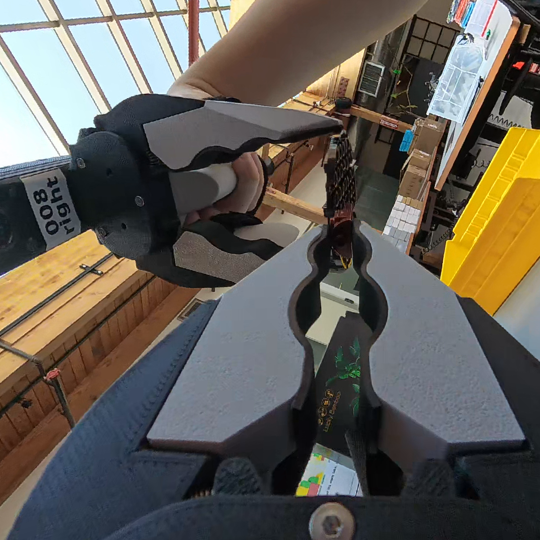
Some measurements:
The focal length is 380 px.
Of the two, point (57, 465) and point (499, 86), which is closest to the camera? Tell me briefly. Comparing how far point (57, 465) and point (499, 86) are from the camera, the nearer is point (57, 465).
Of the two, point (81, 449) and point (5, 423), which is closest to the camera? Tell me briefly. Comparing how far point (81, 449) and point (5, 423) are from the camera, the nearer is point (81, 449).
How far is point (411, 383) located from point (499, 86)? Tell me briefly. From point (411, 383) to point (499, 86) it is 1.865 m.
What's the distance to point (411, 383) from the camera position? Tell me briefly. Measured from the camera, point (411, 383) is 0.070 m away.
Let me know the depth of point (127, 387). Tell me briefly. From where the picture was taken, point (127, 387) is about 0.081 m away.
Report the point-to-point distance between point (5, 423) and point (57, 465). Tell me briefly. The real-world distance between point (5, 423) and point (57, 465) is approximately 4.568 m.
